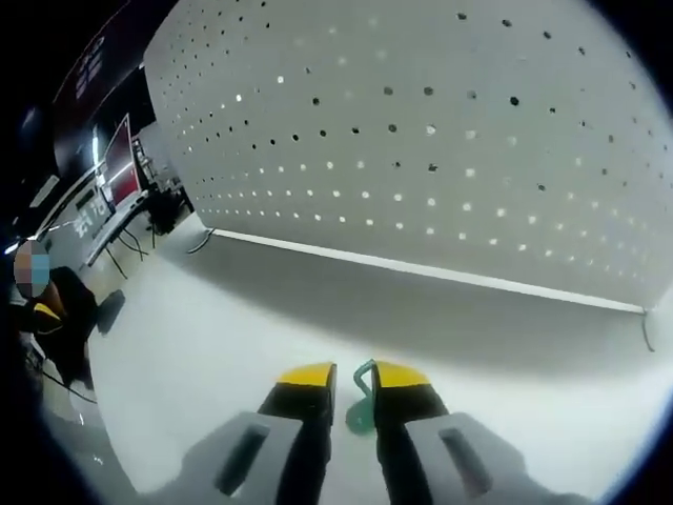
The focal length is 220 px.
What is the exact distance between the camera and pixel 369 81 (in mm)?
104

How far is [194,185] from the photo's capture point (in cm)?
26.2

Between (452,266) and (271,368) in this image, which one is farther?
(452,266)

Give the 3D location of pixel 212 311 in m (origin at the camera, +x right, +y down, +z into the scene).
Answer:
(-0.150, 0.059, 0.206)

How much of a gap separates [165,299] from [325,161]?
0.290m

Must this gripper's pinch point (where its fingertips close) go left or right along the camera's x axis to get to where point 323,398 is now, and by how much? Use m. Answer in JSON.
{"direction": "left", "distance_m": 0.021}

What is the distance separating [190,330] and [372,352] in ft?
0.640

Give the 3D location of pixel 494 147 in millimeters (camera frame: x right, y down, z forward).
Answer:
(87, -66, 100)

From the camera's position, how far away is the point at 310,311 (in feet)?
0.622

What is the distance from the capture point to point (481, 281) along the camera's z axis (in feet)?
0.582

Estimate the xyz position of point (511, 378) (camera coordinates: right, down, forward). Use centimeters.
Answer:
(11.6, 8.6, 11.0)

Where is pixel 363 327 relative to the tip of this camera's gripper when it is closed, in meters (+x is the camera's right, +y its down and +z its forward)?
(-0.001, 0.000, 0.043)

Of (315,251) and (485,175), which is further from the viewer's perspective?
(315,251)

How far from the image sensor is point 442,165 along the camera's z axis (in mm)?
125

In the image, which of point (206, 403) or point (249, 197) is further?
point (249, 197)

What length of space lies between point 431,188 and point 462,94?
0.227ft

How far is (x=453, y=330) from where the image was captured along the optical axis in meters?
0.152

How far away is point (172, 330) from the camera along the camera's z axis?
19.1 centimetres

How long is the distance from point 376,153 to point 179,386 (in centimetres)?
26.7

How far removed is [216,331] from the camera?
7.31 inches

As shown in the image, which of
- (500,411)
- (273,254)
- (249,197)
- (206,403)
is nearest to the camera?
(500,411)

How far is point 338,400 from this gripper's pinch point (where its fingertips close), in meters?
0.046

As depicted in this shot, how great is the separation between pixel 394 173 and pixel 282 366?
16.6 cm

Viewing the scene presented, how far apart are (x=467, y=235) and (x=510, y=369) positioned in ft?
0.356

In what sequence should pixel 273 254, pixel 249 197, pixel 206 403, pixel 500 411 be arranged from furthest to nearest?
1. pixel 273 254
2. pixel 249 197
3. pixel 206 403
4. pixel 500 411

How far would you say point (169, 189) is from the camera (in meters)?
2.679

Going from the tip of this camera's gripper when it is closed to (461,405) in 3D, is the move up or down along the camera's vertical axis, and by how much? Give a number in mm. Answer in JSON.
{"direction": "down", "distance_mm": 41}
